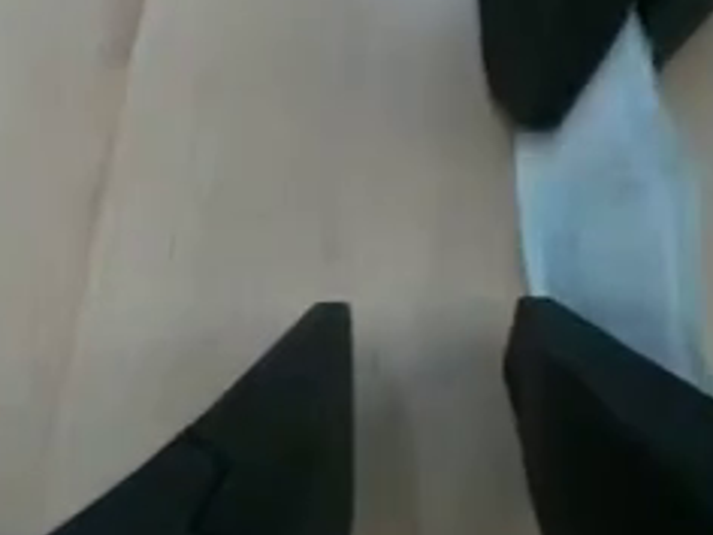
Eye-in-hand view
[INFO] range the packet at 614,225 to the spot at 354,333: 1.2 inches
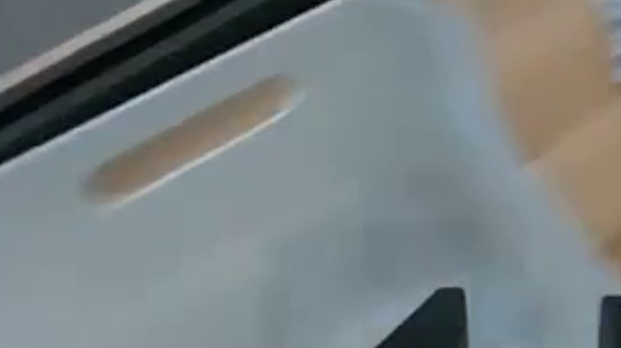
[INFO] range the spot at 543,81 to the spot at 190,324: 5.7 inches
